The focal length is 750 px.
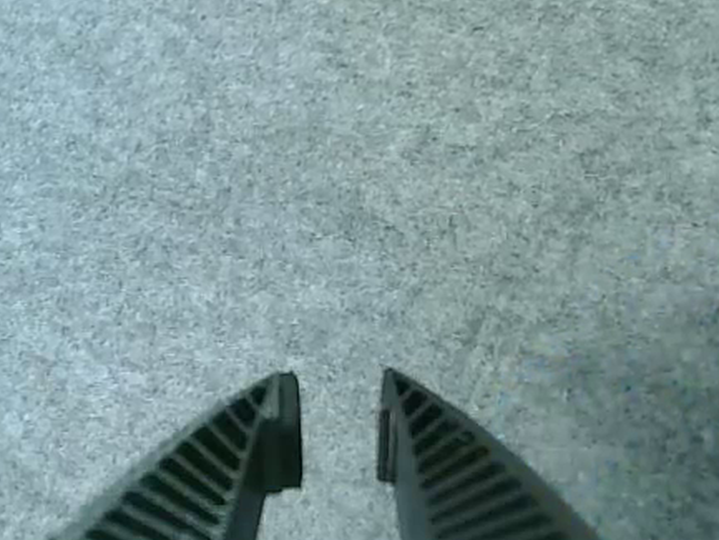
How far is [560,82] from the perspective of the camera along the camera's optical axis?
0.327 meters

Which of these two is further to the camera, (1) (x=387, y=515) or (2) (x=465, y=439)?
(1) (x=387, y=515)

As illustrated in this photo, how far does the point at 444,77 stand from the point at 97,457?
219 mm

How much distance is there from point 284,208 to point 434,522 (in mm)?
240

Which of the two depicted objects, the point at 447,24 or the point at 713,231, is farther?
the point at 447,24

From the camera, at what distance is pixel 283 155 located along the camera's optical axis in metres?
0.334

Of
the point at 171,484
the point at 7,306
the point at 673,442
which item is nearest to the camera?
the point at 171,484

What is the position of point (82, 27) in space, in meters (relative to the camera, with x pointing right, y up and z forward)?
(-0.137, 0.120, 0.370)

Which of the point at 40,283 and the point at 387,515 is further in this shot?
the point at 40,283

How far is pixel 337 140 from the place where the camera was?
332mm

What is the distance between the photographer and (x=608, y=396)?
283mm

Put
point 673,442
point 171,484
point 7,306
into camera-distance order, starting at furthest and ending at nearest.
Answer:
point 7,306 > point 673,442 > point 171,484

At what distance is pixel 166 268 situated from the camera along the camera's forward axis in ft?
1.059

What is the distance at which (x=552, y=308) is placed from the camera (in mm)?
297

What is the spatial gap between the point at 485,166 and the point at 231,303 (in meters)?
0.122

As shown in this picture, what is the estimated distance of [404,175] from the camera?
32.3 cm

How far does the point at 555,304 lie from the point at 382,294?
68 mm

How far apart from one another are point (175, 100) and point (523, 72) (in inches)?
6.28

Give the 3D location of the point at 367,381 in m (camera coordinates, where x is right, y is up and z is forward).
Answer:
(0.003, -0.044, 0.296)

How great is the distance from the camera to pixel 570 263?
30.1 centimetres

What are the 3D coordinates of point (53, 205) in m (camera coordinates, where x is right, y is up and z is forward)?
(-0.139, 0.029, 0.339)

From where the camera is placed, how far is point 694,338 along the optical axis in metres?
0.286

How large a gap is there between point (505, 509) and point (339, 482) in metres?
0.197
